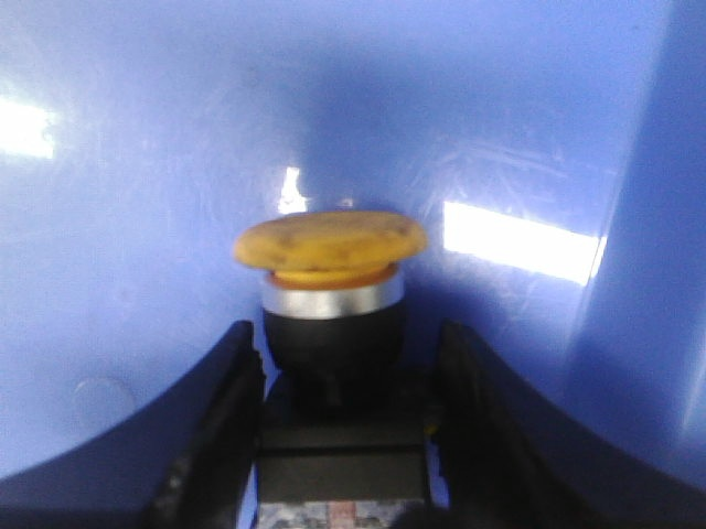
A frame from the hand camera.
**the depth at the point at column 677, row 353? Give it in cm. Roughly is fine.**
10 centimeters

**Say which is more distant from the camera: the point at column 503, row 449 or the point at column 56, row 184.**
the point at column 56, row 184

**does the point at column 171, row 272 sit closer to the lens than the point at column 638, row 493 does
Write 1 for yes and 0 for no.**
0

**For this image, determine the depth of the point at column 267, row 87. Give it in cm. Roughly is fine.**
13 centimeters

